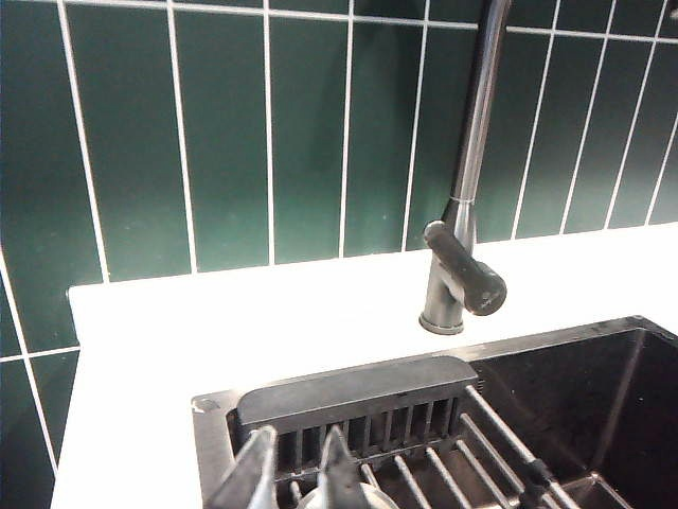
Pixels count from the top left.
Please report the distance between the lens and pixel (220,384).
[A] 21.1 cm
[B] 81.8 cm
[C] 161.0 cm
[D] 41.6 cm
D
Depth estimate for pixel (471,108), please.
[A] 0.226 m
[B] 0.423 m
B
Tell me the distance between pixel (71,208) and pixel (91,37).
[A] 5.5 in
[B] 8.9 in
A
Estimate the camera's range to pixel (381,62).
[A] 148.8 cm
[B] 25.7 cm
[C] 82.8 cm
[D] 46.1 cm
D
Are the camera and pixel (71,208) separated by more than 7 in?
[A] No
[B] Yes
B
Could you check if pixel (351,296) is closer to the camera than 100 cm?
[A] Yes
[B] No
A
